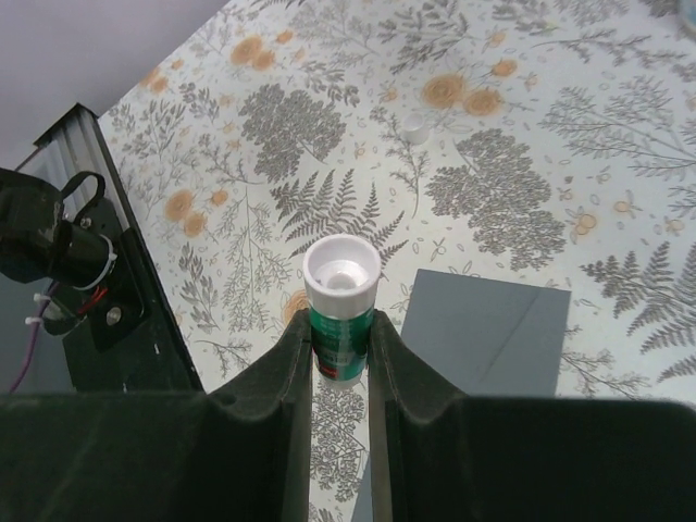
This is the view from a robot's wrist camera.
### Which is nearer to the camera, would you say: pixel (199, 387) or pixel (27, 98)?
1) pixel (27, 98)
2) pixel (199, 387)
2)

### Tell me how far into the scene pixel (14, 312) sits, measured from the camera.
1) 20.6 inches
2) 29.4 inches
3) 14.4 inches
1)

### Measure how far pixel (268, 125) and pixel (610, 364) are from each other.
1) 48.6 inches
2) 15.3 inches
3) 27.3 inches
4) 8.6 inches
2)

### what depth is pixel (268, 125) at
1) 10.3 inches
2) 18.4 inches
3) 5.8 inches
2)

### What distance separates pixel (27, 98) from pixel (309, 72)?
1) 8.0 inches
2) 35.5 inches
3) 3.8 inches
4) 16.8 inches
4)

### Distance of pixel (610, 364) from the lens?
1) 48.6 inches
2) 22.5 inches
3) 10.5 inches
3)

